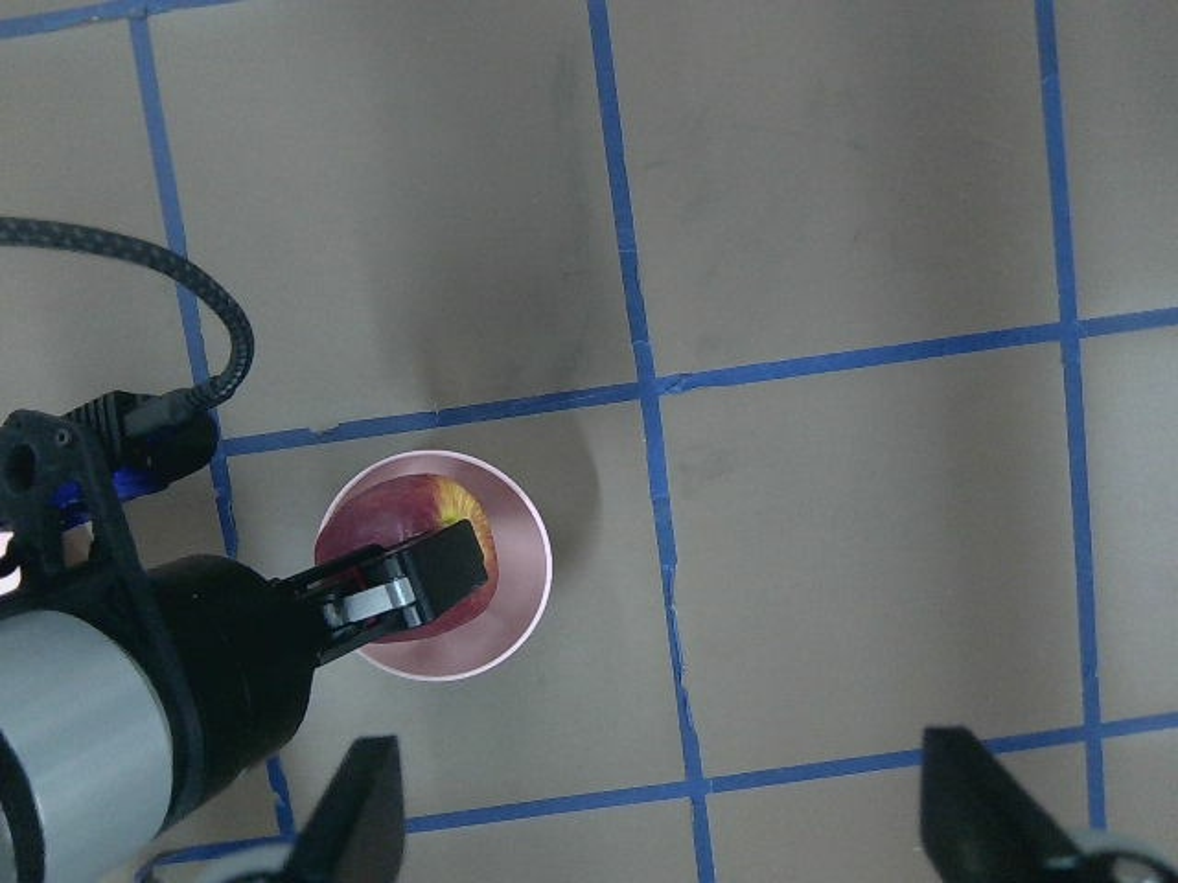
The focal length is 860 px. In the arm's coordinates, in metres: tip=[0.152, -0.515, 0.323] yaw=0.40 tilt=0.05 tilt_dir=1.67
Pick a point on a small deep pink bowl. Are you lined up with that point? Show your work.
Small deep pink bowl: pixel (472, 648)
Going straight down, the gripper lands at: (612, 513)
Offset right in the image ≈ -0.075 m
Offset up in the image ≈ -0.063 m
Image right, in the arm's axes = (cos(yaw), sin(yaw)) = (cos(0.40), sin(0.40)) = (0.921, 0.389)
Image up, in the arm's axes = (-sin(yaw), cos(yaw)) = (-0.389, 0.921)
Move = offset right × image right + offset up × image up = -0.075 × (0.921, 0.389) + (-0.063) × (-0.389, 0.921) = (-0.045, -0.087) m
New position = tip + move = (0.152, -0.515) + (-0.045, -0.087) = (0.107, -0.602) m
Distance to move = √((-0.045)² + (-0.087)²) = 0.098 m
Lined up (within 0.02 m)? 0.098 ≥ 0.02, so no
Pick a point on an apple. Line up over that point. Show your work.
Apple: pixel (407, 506)
Going straight down, the gripper lands at: (612, 513)
Offset right in the image ≈ -0.099 m
Offset up in the image ≈ 0.016 m
Image right, in the arm's axes = (cos(yaw), sin(yaw)) = (cos(0.40), sin(0.40)) = (0.921, 0.389)
Image up, in the arm's axes = (-sin(yaw), cos(yaw)) = (-0.389, 0.921)
Move = offset right × image right + offset up × image up = -0.099 × (0.921, 0.389) + 0.016 × (-0.389, 0.921) = (-0.097, -0.024) m
New position = tip + move = (0.152, -0.515) + (-0.097, -0.024) = (0.055, -0.539) m
Distance to move = √((-0.097)² + (-0.024)²) = 0.100 m
Lined up before moving (within 0.02 m)? 0.100 ≥ 0.02, so no
